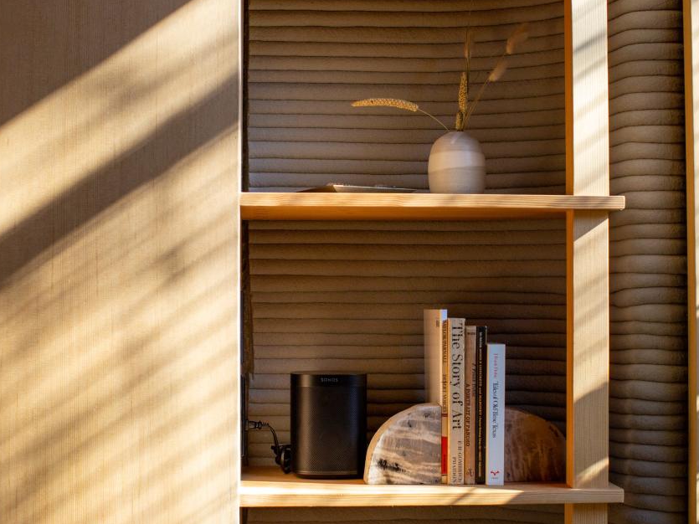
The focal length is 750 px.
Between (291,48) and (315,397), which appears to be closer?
(315,397)

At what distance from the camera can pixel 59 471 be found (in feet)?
4.03

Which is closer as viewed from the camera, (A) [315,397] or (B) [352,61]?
(A) [315,397]

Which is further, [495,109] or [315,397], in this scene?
[495,109]

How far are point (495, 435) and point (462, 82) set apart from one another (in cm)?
67

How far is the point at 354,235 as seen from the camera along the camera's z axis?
1651 millimetres

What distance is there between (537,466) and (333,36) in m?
1.01

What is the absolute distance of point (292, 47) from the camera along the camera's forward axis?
5.48 ft

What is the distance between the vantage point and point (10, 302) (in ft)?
4.08

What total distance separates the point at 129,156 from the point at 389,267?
0.64 m

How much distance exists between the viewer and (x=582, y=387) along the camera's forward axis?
1319 mm

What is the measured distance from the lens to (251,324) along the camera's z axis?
1631 millimetres

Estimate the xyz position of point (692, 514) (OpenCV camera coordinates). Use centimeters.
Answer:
(67, 49, 146)

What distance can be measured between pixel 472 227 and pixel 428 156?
0.19 metres

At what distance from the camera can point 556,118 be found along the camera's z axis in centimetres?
164

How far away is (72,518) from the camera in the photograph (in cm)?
122

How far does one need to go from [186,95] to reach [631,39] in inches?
36.7

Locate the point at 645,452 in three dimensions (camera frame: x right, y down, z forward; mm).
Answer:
(598, 384, 1513)

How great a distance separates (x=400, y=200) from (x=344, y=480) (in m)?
0.53

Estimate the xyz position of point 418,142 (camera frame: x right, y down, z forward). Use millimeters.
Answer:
(154, -268, 1681)

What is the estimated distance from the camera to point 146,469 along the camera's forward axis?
4.04ft
